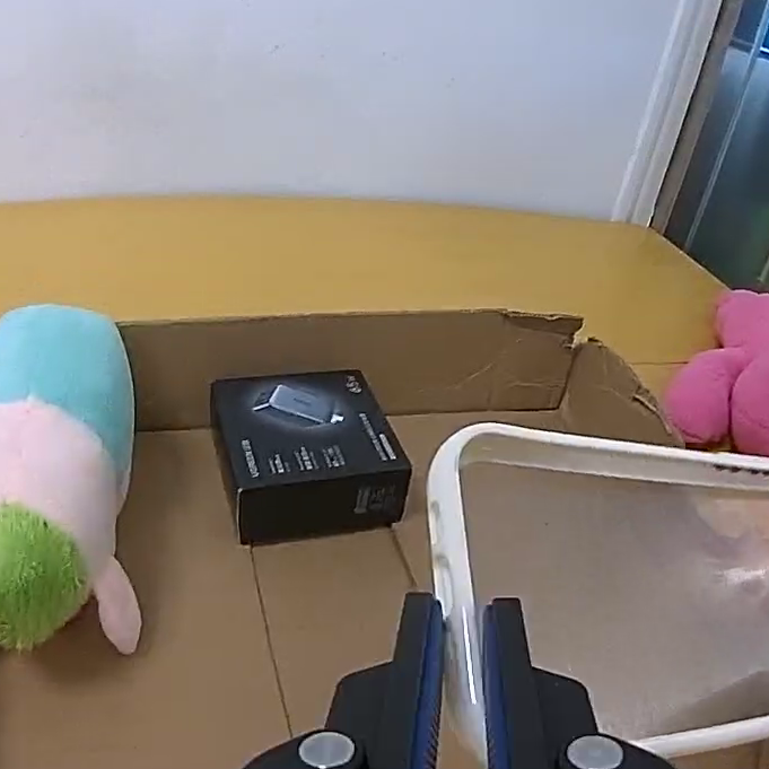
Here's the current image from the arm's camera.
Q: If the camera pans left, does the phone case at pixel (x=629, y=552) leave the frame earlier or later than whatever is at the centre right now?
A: earlier
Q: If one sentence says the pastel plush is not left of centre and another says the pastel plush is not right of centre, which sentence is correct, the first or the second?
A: the second
